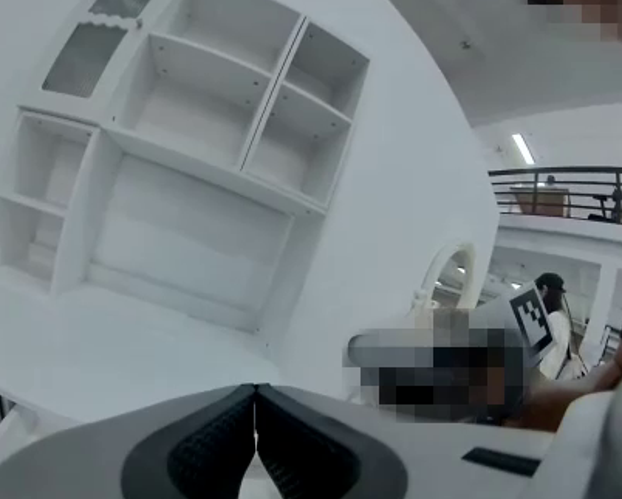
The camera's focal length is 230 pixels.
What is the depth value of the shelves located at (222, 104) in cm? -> 77.2
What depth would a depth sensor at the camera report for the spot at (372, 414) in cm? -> 7.6
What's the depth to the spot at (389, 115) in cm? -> 109.9
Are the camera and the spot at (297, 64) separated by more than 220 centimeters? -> No
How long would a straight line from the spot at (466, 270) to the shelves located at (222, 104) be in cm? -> 181.5
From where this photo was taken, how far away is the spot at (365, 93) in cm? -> 77.1
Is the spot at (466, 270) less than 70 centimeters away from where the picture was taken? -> No
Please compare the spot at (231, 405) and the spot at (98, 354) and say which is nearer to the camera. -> spot at (231, 405)
